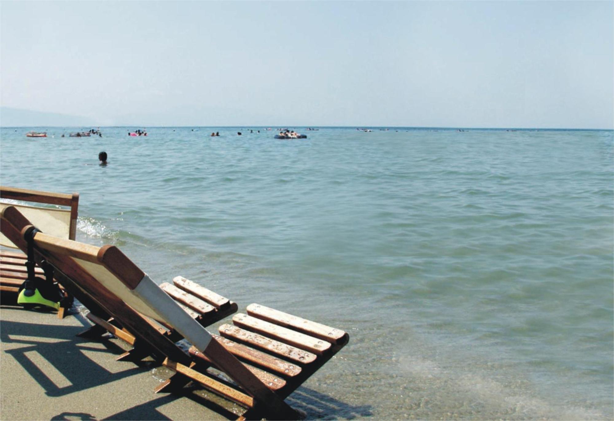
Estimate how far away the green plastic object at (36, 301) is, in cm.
319.3
